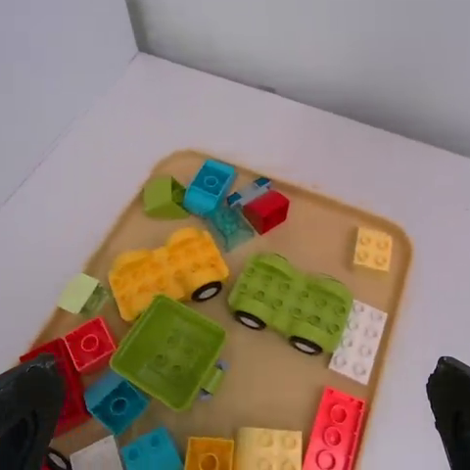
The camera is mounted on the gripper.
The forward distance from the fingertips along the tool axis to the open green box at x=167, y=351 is 16.0 centimeters.
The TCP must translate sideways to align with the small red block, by 2.1 centimeters right.
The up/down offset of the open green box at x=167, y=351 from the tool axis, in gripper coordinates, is 13.8 centimeters down.
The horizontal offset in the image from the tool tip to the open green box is 5.9 centimeters left.
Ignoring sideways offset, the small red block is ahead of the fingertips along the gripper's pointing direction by 26.0 centimeters.
